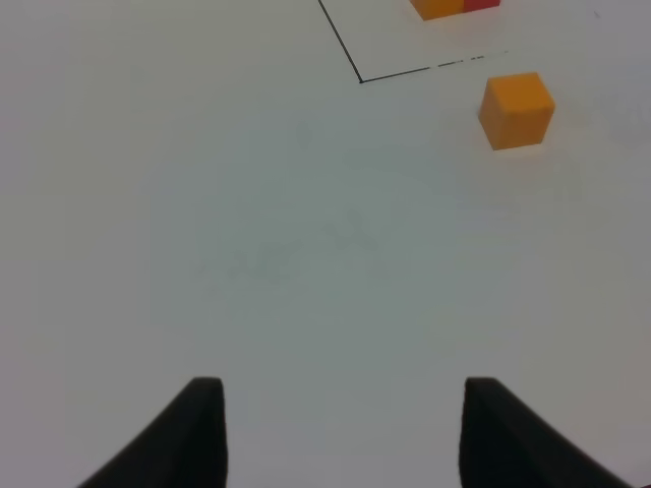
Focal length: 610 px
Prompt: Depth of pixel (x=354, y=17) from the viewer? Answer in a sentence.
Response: Seen from the camera, pixel (x=354, y=17) lies at a depth of 56.9 centimetres.

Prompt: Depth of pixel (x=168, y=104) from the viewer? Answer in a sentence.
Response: Seen from the camera, pixel (x=168, y=104) lies at a depth of 49.8 centimetres.

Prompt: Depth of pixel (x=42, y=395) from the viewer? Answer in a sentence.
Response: Seen from the camera, pixel (x=42, y=395) lies at a depth of 34.3 centimetres.

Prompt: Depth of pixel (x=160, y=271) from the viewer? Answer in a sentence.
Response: Seen from the camera, pixel (x=160, y=271) lies at a depth of 39.5 centimetres.

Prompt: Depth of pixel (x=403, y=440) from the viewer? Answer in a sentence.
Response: Seen from the camera, pixel (x=403, y=440) lies at a depth of 32.4 centimetres.

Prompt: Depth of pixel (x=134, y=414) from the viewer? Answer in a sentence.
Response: Seen from the camera, pixel (x=134, y=414) lies at a depth of 33.6 centimetres.

